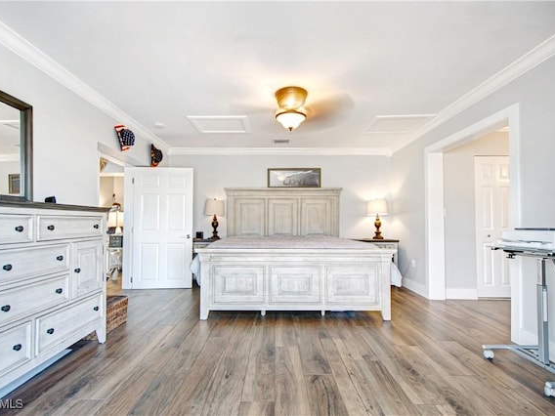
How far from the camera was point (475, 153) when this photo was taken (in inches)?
170

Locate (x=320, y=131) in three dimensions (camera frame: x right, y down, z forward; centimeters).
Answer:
(64, -116, 450)

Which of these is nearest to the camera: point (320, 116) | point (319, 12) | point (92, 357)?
point (319, 12)

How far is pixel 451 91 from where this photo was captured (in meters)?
3.16

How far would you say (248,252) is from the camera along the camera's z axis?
333 centimetres

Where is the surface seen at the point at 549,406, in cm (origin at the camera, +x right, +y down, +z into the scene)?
(159, 116, 178)

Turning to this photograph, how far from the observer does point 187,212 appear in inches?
190

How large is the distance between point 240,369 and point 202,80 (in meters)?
2.54

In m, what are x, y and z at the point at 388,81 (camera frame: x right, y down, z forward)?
(1.07, -1.23, 2.91)

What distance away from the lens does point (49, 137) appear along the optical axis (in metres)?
2.55

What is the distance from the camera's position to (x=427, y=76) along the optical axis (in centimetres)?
283

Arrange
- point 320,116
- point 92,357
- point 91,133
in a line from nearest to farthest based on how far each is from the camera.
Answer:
point 92,357 < point 91,133 < point 320,116

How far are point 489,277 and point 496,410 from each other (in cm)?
312

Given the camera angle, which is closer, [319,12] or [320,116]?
[319,12]

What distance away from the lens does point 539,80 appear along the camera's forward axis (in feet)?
8.20

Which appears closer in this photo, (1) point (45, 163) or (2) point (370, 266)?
(1) point (45, 163)

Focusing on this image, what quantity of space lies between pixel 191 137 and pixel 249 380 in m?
3.83

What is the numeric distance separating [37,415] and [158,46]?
8.28 feet

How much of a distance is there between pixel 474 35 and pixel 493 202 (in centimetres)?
301

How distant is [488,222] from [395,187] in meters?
1.53

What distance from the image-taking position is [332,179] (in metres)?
5.69

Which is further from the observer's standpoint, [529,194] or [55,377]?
[529,194]

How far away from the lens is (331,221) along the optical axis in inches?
220
